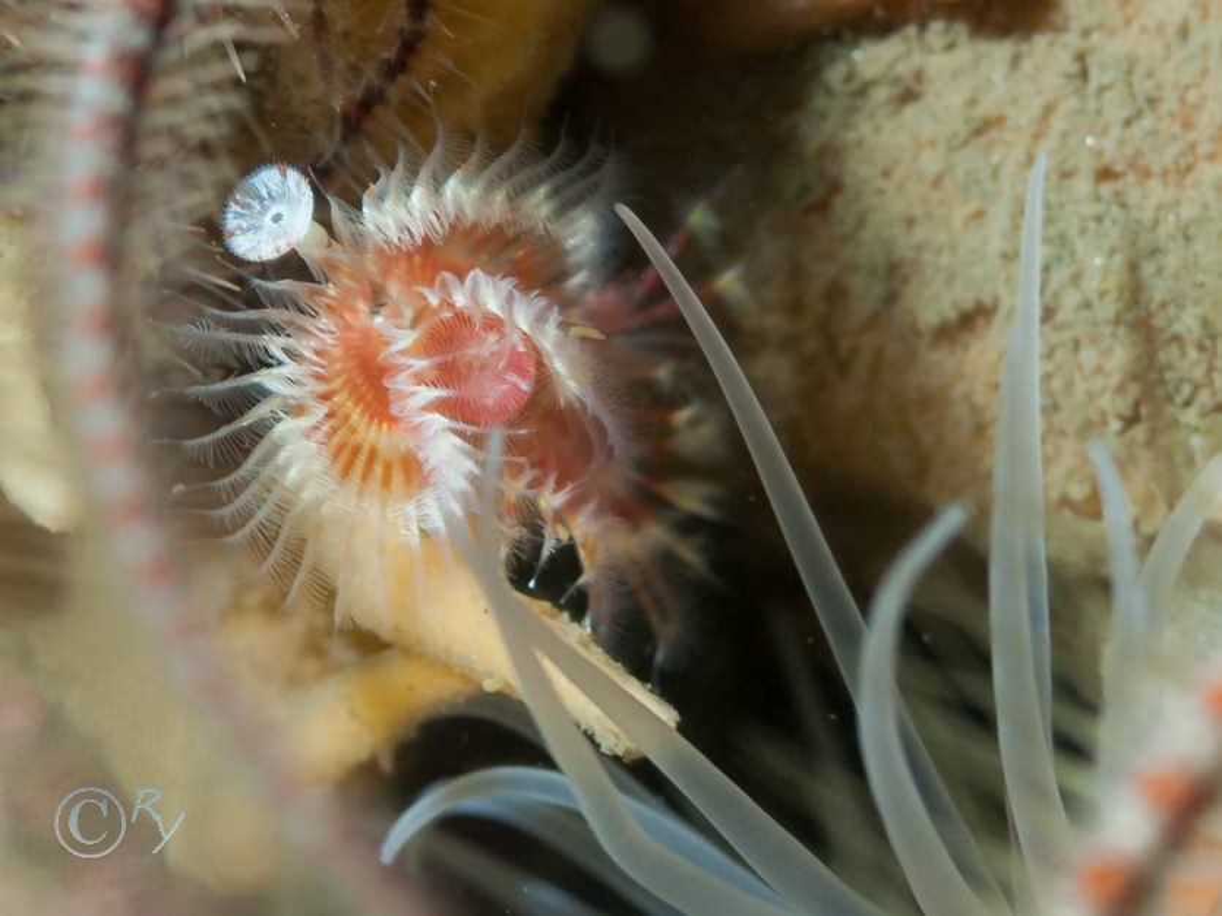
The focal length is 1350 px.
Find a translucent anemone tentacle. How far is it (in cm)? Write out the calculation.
Location: (1025, 575)
Edge pixels: (1036, 160), (1036, 886)
Apparent span = 886 - 160 = 726 px
Actual span ≈ 2.2 cm
Distance from the camera = focal length * actual span / apparent span = 1350 * 2.2 / 726 = 4.1 cm
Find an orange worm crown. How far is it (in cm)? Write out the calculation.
Location: (442, 379)
Edge pixels: (205, 309), (706, 502)
Apparent span = sqrt((706 - 205)^2 + (502 - 309)^2) = 537 px
Actual span ≈ 2.0 cm
Distance from the camera = focal length * actual span / apparent span = 1350 * 2.0 / 537 = 5.0 cm
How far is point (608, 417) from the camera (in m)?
0.054
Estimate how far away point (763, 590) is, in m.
0.061
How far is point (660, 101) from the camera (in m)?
0.062
